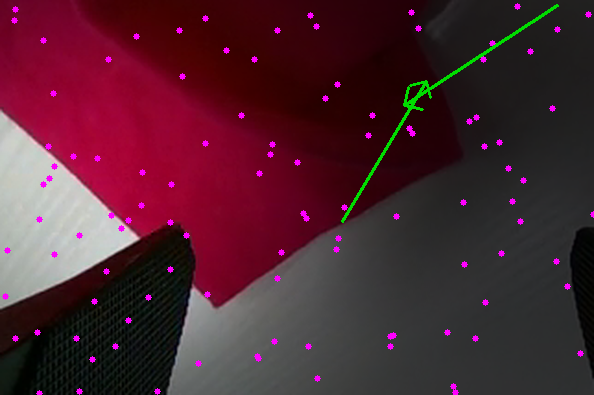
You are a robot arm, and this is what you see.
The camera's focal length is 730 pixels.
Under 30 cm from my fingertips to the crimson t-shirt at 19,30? yep
